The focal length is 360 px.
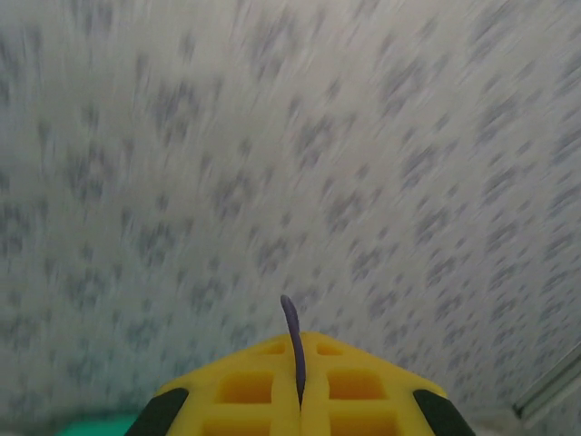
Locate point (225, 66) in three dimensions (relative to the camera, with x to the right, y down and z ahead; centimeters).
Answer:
(-5.1, -11.1, 26.0)

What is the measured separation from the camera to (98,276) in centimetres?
33.8

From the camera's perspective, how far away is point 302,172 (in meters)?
0.326

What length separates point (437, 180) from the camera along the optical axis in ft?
1.216

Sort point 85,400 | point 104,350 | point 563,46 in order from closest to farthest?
point 563,46, point 104,350, point 85,400

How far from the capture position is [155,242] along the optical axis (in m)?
0.331

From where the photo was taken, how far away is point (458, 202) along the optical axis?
39.7 cm

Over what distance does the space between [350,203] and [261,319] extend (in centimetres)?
18.1

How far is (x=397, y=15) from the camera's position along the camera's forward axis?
0.268 m

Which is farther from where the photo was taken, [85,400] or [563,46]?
[85,400]

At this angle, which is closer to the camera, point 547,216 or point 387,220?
point 387,220

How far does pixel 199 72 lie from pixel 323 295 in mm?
285

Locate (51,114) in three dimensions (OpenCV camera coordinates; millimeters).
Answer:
(-173, -73, 250)

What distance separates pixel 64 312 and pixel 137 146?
0.656 feet

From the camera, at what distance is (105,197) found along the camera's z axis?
295 mm

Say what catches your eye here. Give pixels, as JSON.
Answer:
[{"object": "dark purple cable", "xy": [290, 327]}]

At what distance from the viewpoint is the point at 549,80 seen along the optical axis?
1.096 feet

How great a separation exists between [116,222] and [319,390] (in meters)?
0.295
